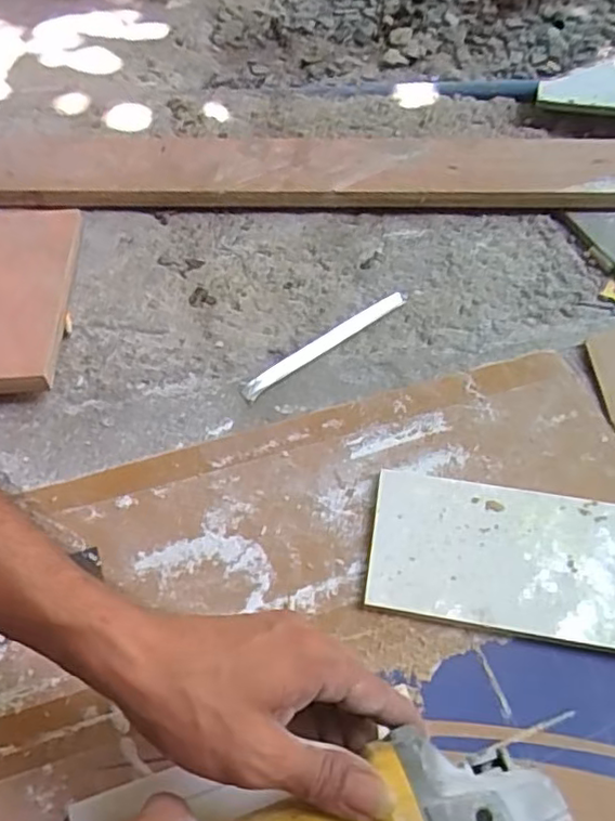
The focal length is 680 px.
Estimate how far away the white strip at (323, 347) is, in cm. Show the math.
Edges: (243, 395), (401, 293)
Physical span ~ 16.4 cm
Apparent span = sqrt((401 - 243)**2 + (395 - 293)**2) = 188 px
Depth = focal length * physical span / apparent span = 680 * 16.4 / 188 = 59.3 cm
